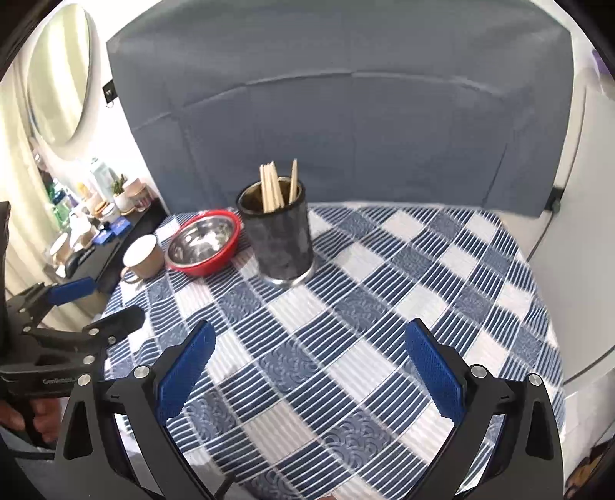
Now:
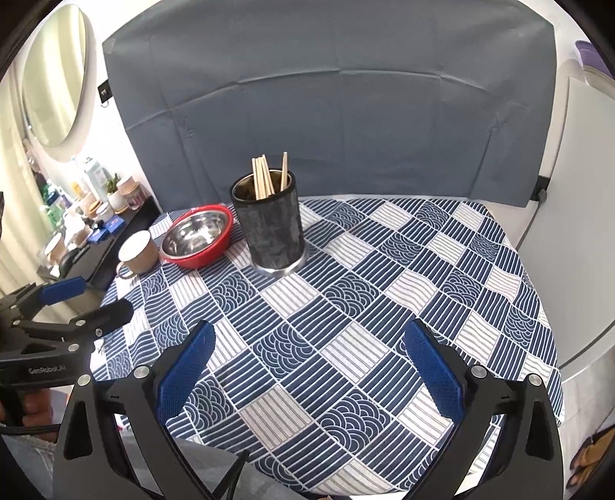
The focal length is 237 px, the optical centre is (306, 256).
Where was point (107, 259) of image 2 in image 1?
[112, 261]
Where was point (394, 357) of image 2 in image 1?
[400, 376]
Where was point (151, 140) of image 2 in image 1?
[157, 141]
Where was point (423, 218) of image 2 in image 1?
[436, 229]
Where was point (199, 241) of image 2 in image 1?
[206, 247]
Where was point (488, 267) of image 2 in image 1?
[499, 283]
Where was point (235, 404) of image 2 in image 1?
[239, 417]
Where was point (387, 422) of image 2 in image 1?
[389, 441]
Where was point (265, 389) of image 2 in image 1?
[269, 404]
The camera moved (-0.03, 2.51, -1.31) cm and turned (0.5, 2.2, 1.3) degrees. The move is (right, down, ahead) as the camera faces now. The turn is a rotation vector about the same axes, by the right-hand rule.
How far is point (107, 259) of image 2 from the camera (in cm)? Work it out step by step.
Match in image 1: (112, 261)
Lens distortion: too large to triangulate
Depth by eye ≈ 45.2 cm
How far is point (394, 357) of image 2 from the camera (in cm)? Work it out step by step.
Match in image 1: (400, 376)
Lens distortion: too large to triangulate
Depth by eye ≈ 30.1 cm
